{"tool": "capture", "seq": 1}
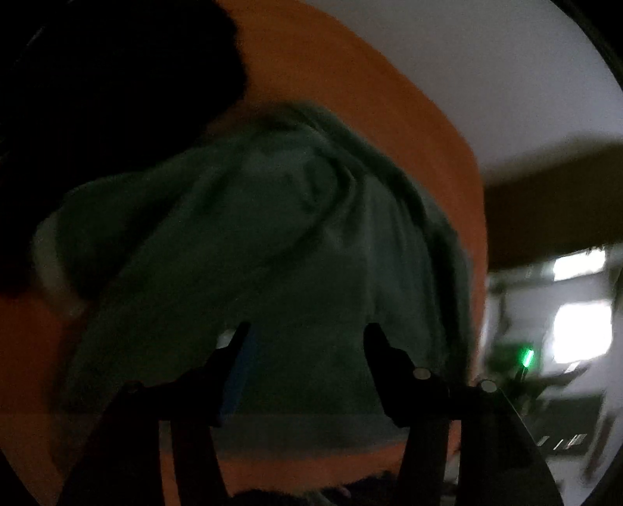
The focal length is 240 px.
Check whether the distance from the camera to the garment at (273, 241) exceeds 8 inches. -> yes
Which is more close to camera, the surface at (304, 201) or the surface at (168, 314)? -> the surface at (168, 314)
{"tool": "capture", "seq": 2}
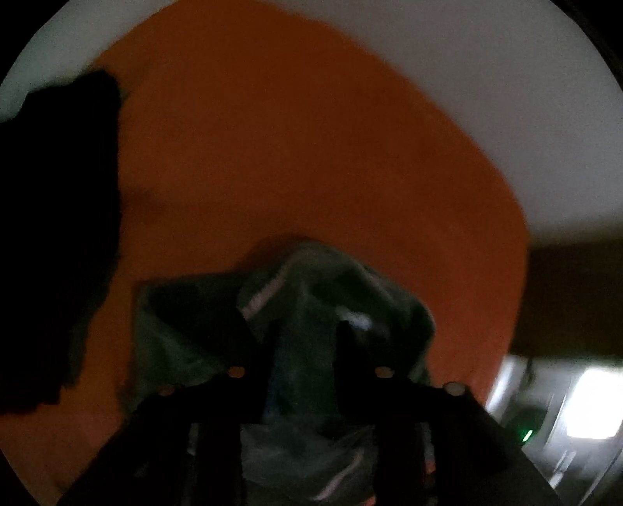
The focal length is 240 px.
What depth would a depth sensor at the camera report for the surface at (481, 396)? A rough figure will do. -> 22 inches
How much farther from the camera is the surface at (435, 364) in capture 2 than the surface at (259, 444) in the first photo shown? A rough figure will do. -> 8 inches
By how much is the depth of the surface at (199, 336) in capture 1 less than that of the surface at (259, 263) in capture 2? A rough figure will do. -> 4 inches
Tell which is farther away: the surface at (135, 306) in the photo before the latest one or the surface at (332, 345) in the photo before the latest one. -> the surface at (332, 345) in the photo before the latest one
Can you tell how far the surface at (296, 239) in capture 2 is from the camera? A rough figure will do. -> 14 inches
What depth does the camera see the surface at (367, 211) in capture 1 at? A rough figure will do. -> 16 inches
